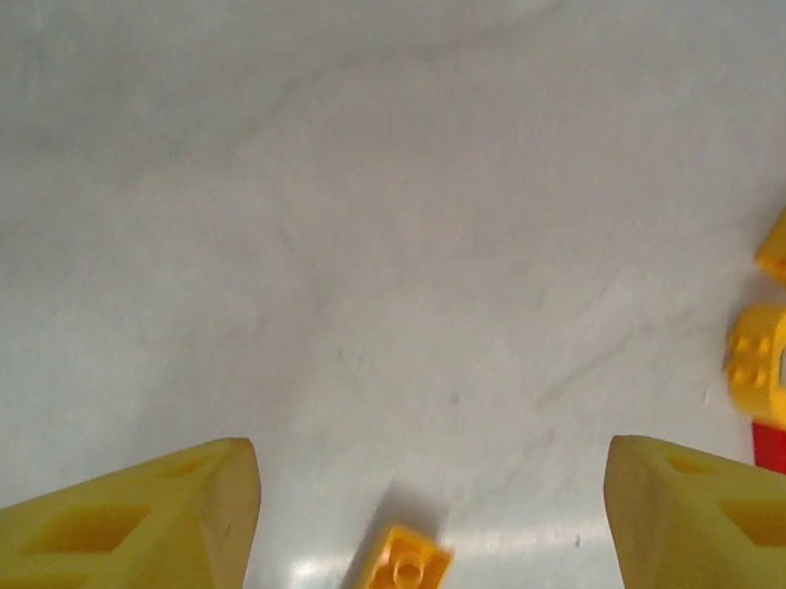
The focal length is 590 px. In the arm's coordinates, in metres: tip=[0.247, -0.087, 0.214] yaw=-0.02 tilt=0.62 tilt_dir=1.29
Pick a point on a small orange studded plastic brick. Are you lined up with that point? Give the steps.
Small orange studded plastic brick: at (405, 573)
Spot straight below the gripper: (356, 374)
Offset right in the image ≈ 0.021 m
Offset up in the image ≈ -0.087 m
Image right, in the arm's axes = (cos(yaw), sin(yaw)) = (cos(-0.02), sin(-0.02)) = (1.000, -0.020)
Image up, in the arm's axes = (-sin(yaw), cos(yaw)) = (0.020, 1.000)
Move = offset right × image right + offset up × image up = 0.021 × (1.000, -0.020) + (-0.087) × (0.020, 1.000) = (0.019, -0.087) m
Target = tip + move = (0.247, -0.087) + (0.019, -0.087) = (0.266, -0.174) m
Distance to move = √(0.019² + (-0.087)²) = 0.089 m
Lined up (within 0.02 m)? 0.089 ≥ 0.02, so no
